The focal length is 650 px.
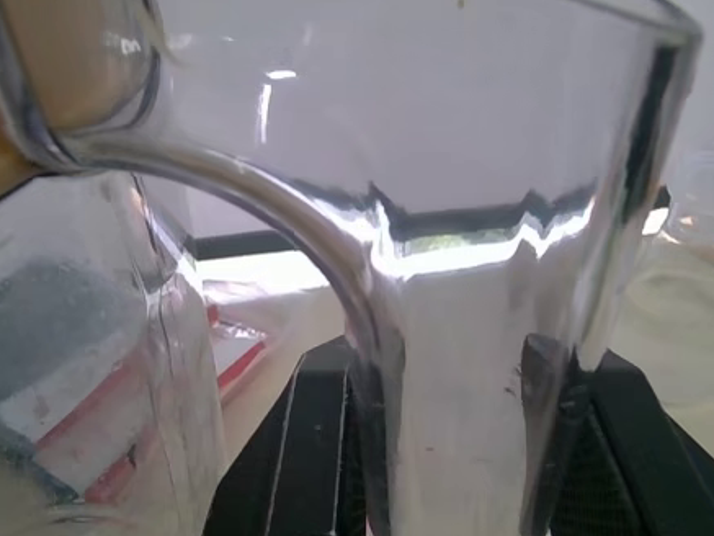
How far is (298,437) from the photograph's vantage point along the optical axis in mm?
67

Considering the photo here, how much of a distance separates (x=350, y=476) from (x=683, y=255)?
0.38m

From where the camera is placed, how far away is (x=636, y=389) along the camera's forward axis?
0.240 ft

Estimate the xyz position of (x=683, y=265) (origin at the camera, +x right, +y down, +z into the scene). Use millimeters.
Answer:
(198, -2, 394)

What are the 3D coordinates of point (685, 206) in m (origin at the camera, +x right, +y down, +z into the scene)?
(0.187, -0.035, 0.373)

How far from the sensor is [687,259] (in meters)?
0.39

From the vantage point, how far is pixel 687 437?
0.07m

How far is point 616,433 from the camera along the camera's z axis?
67 mm

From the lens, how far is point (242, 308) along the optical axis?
50.3 centimetres

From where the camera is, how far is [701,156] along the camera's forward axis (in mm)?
368

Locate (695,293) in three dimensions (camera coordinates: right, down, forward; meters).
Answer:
(0.213, 0.016, 0.409)

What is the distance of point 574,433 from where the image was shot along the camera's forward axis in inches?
2.86

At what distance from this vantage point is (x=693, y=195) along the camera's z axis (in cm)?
37.0

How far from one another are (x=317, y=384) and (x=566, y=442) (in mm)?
29
